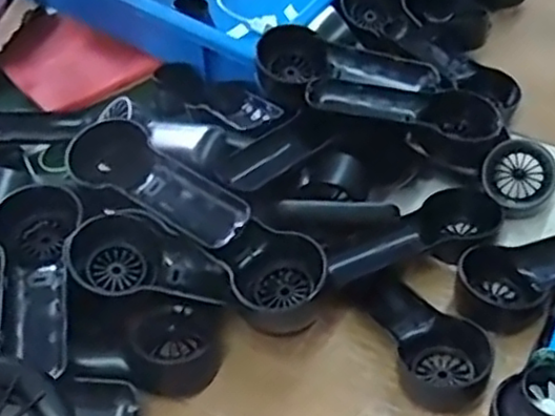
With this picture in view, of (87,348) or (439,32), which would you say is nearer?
(87,348)

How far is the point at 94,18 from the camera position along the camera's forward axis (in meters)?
0.742

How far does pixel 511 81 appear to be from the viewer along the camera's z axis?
24.62 inches

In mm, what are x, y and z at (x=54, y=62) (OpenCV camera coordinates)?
(-238, -155, 760)

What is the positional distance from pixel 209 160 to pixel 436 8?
33.5cm

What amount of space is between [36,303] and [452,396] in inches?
10.89

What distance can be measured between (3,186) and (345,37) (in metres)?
0.309

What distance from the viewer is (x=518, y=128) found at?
0.627 meters

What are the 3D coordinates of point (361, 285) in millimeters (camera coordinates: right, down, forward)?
(61, 56, 500)

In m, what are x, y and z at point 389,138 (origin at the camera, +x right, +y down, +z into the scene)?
(0.094, -0.058, 0.576)

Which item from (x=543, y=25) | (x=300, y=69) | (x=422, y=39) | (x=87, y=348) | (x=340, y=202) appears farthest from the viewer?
(x=543, y=25)

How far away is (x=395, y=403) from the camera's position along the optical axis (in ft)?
1.475

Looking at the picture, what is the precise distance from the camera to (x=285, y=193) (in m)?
0.535

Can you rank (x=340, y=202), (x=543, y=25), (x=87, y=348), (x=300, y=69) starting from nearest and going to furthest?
1. (x=87, y=348)
2. (x=340, y=202)
3. (x=300, y=69)
4. (x=543, y=25)

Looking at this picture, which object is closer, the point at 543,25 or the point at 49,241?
the point at 49,241

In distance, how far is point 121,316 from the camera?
18.64 inches

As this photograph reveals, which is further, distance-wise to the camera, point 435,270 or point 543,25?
point 543,25

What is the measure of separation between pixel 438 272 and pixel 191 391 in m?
0.204

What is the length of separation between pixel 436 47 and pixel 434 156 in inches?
5.72

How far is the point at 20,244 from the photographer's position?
505 mm

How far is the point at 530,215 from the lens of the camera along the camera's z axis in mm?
543

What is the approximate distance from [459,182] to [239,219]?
8.16 inches

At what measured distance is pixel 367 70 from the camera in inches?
23.13
